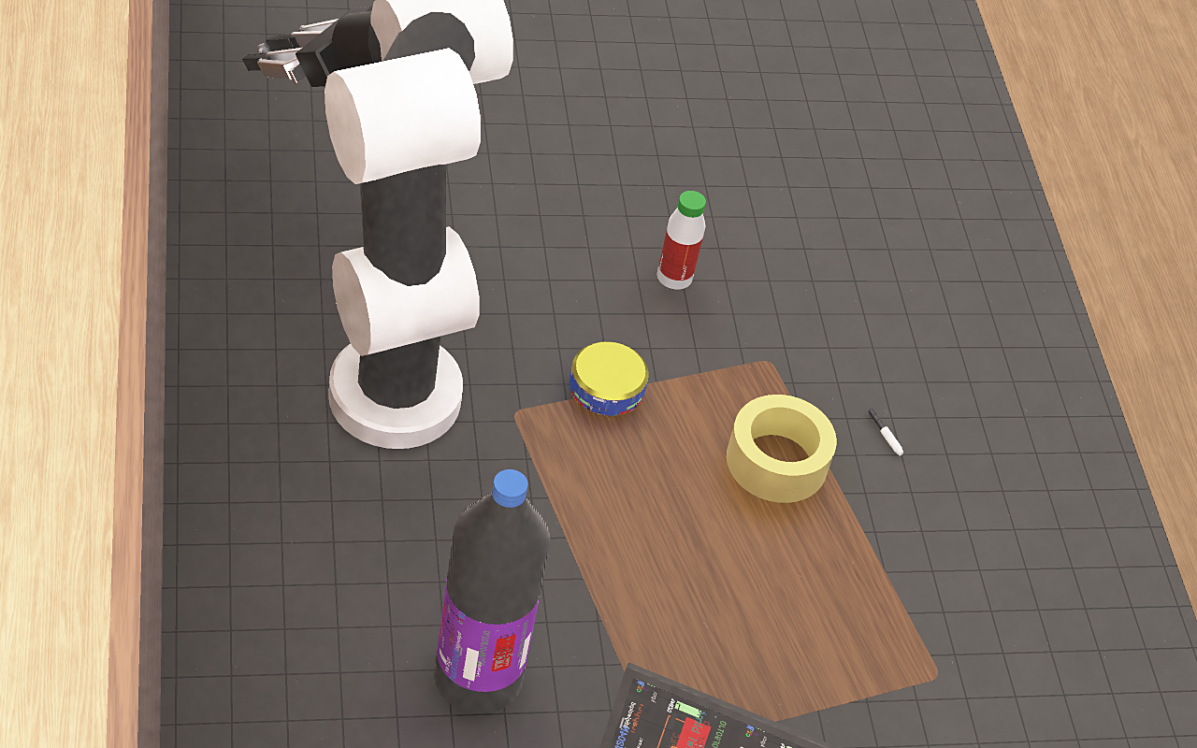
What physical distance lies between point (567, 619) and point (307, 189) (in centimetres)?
65.9

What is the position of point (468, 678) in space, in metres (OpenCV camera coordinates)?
(-0.123, 0.290, 2.040)

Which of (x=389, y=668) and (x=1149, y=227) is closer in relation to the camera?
(x=389, y=668)

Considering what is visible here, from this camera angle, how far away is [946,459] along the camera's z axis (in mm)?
2378

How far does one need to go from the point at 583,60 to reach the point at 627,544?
762 mm

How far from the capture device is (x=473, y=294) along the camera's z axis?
2.171m

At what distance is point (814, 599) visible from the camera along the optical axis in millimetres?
2227

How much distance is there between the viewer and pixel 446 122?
2.031 metres

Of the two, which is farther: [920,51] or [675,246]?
[920,51]

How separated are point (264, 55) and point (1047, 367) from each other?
0.972 metres

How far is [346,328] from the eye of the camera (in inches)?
87.15

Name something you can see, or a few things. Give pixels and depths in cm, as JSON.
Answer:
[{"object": "plug", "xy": [886, 433], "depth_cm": 237.9}]

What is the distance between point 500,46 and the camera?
2.251 meters

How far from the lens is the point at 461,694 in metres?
2.064

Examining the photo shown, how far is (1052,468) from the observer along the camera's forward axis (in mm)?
2389

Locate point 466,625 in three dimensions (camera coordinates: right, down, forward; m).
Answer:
(-0.122, 0.233, 1.981)

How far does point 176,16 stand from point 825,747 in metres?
1.333

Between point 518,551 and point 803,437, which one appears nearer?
point 518,551
